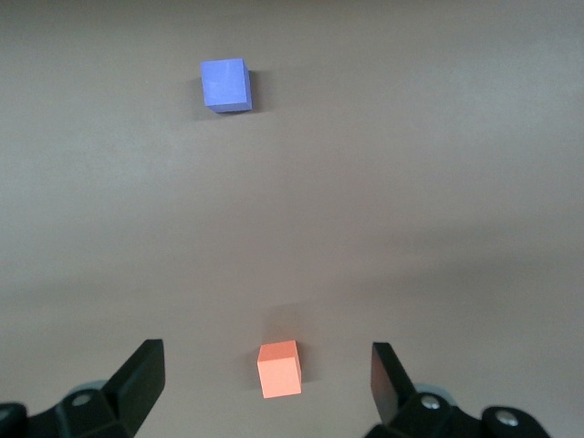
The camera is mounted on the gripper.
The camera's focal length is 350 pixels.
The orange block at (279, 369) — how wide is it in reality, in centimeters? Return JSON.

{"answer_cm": 6.6}

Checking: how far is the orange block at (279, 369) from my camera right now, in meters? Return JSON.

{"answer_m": 0.555}

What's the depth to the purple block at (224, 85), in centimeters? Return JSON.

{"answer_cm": 49.2}

